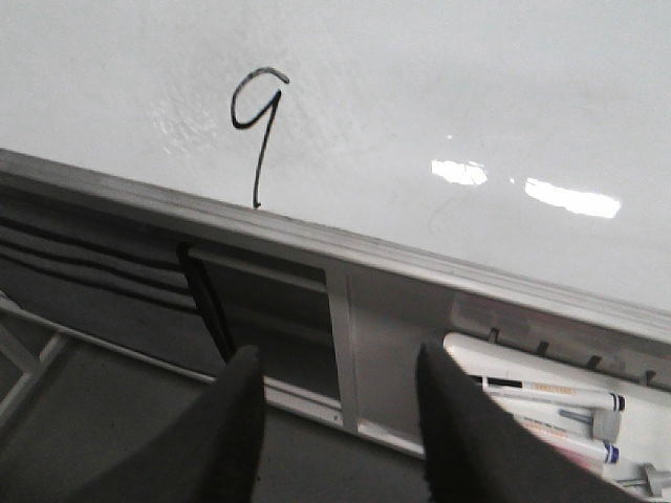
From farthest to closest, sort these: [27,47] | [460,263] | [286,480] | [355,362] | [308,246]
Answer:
[286,480]
[355,362]
[27,47]
[308,246]
[460,263]

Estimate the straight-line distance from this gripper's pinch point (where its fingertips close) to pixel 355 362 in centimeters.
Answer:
45.1

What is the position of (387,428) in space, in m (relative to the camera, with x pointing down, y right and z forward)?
(0.244, 0.062, 0.671)

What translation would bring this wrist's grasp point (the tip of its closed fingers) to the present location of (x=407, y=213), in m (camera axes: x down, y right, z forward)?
(-0.050, 0.043, 0.216)

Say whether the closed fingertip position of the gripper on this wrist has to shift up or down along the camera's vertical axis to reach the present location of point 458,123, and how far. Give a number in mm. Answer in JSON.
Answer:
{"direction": "up", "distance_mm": 103}

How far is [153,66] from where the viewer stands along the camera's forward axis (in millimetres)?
370

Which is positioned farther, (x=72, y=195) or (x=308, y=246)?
(x=72, y=195)

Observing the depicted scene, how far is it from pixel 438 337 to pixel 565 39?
0.907 ft

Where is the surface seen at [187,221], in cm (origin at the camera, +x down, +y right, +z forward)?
(-1.4, -11.4, 38.3)

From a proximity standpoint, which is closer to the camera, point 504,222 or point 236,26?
point 504,222

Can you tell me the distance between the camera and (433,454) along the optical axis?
0.324 ft

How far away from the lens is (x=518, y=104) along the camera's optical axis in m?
0.299

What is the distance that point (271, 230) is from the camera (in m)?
0.361

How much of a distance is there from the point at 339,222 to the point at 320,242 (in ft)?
0.062

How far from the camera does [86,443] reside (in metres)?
1.169

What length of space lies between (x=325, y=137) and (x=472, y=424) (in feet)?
0.919

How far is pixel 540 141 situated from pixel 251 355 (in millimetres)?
249

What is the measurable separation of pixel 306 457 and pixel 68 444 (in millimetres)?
550

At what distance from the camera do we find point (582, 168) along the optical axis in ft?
0.969

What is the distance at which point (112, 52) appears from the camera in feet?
1.236

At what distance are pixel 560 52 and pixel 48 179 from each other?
37.7 centimetres

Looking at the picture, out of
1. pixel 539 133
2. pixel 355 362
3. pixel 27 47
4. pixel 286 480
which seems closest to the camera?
pixel 539 133

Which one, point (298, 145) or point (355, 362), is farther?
point (355, 362)

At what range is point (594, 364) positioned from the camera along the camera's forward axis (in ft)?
1.377

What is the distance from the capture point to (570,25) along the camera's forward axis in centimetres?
28.1

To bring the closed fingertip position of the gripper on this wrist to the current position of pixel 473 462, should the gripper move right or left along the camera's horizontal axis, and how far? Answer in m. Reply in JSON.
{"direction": "right", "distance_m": 0.018}

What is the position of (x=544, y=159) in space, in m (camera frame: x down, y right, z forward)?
(-0.047, 0.119, 0.301)
